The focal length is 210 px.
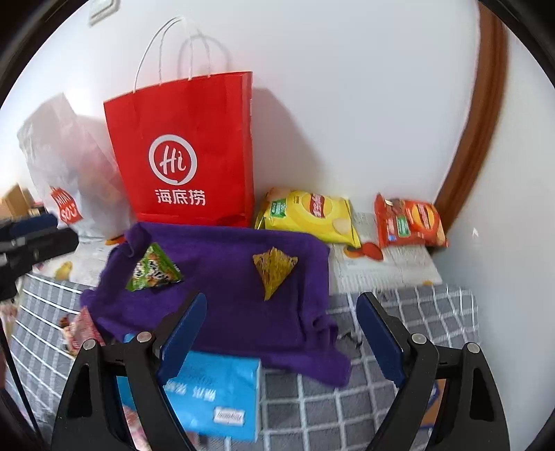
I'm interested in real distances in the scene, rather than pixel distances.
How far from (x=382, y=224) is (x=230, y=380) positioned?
379mm

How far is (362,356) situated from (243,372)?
0.15 meters

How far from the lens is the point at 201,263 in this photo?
1.062ft

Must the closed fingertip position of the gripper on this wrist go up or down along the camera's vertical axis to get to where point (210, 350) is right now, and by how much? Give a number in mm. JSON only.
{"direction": "down", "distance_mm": 97}

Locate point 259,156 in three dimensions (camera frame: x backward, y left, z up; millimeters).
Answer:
(-384, 42, 150)

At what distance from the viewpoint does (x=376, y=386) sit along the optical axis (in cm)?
19.6

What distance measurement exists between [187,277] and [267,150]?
263mm

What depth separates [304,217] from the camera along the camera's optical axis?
370mm

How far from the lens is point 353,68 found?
264 mm

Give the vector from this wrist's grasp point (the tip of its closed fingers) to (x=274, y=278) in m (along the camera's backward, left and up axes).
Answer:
(-0.151, 0.011, -0.019)

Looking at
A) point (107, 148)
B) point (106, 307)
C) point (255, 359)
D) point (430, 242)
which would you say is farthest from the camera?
point (430, 242)

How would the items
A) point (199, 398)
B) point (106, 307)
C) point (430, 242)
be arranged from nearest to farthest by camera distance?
point (199, 398) < point (106, 307) < point (430, 242)

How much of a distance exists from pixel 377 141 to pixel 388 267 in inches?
9.52

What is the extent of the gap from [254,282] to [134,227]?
0.25 metres

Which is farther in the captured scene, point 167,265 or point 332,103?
point 332,103

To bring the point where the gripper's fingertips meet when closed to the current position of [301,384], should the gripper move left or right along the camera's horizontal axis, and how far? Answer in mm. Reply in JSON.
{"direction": "right", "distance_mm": 22}

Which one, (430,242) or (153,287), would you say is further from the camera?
(430,242)

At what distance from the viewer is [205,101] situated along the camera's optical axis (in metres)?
0.21

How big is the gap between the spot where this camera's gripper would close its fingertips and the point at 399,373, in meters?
0.08

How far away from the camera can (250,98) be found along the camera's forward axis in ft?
0.97

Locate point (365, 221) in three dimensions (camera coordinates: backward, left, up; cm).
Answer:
(-45.2, -18.6, 3.4)

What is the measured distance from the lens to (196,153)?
0.860 ft

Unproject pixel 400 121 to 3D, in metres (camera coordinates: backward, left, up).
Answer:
(-0.323, -0.229, 0.222)

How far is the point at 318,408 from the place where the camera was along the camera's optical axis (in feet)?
0.59

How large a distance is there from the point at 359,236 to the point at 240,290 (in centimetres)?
25.5

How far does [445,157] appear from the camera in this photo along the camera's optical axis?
1.192 ft

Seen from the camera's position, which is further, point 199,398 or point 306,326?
point 306,326
